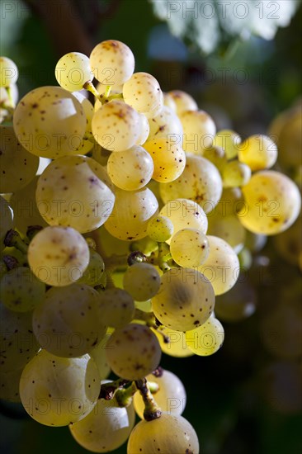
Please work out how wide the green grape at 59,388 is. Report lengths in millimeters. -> 14 mm
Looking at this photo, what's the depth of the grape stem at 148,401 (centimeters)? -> 16.3 cm
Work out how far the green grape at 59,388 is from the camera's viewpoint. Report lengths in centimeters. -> 15.7 cm
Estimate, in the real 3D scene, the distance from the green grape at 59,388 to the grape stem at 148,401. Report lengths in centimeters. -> 1.7 cm
